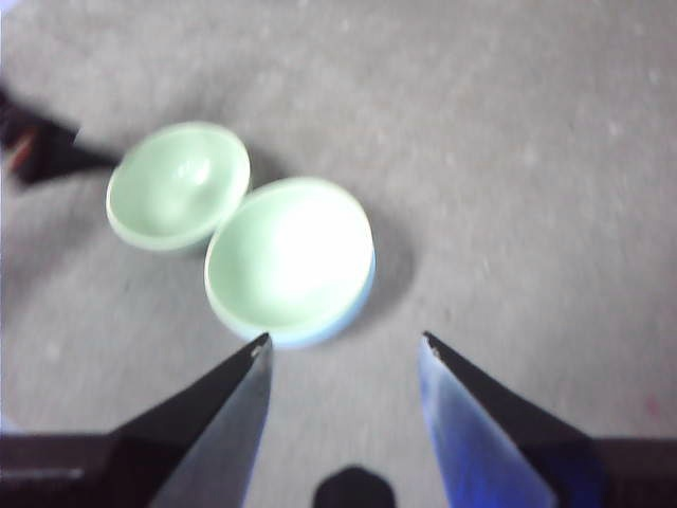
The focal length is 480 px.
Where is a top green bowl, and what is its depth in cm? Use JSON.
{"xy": [180, 184], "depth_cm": 49.5}
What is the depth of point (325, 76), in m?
0.552
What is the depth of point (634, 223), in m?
0.414
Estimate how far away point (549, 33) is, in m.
0.532
